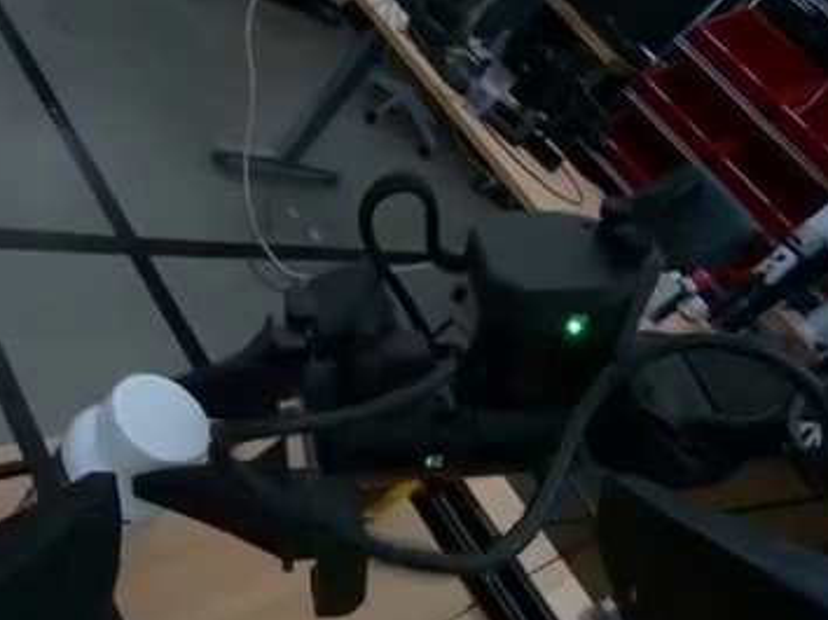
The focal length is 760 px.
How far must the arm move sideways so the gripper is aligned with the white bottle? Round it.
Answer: Left by 8 centimetres
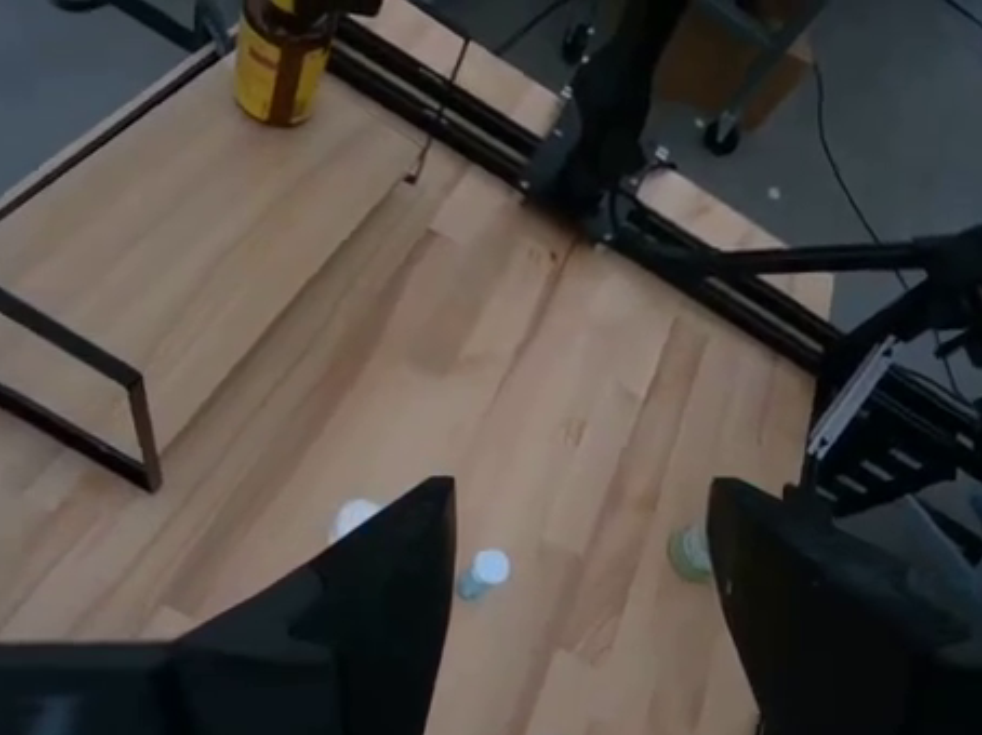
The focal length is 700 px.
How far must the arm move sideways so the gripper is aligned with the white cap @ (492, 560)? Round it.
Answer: Left by 4 centimetres
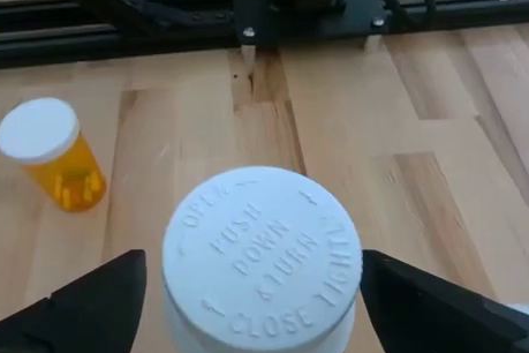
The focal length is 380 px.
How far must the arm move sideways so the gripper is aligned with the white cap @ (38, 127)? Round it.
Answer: Left by 11 centimetres
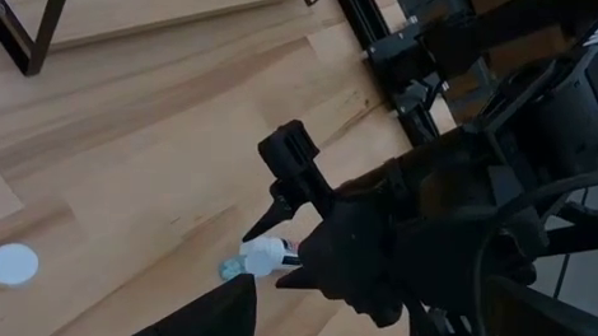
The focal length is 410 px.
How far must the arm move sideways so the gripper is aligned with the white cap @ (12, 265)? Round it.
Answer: Left by 22 centimetres
